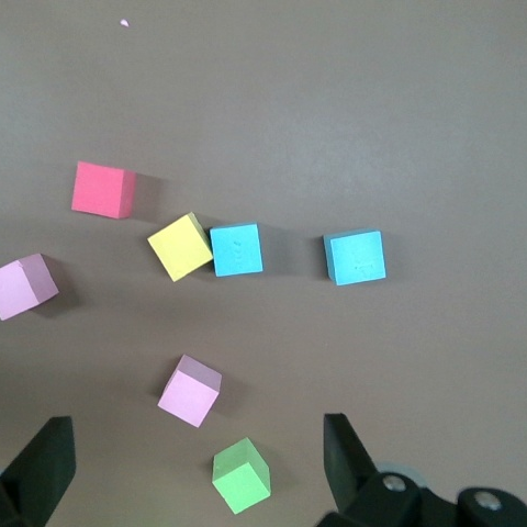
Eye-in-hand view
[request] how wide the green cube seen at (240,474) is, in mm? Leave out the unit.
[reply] 80
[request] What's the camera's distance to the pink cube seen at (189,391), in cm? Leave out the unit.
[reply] 55.7
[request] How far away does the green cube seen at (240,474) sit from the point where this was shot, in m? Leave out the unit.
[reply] 0.571
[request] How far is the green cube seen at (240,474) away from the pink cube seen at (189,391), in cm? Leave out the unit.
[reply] 13.7
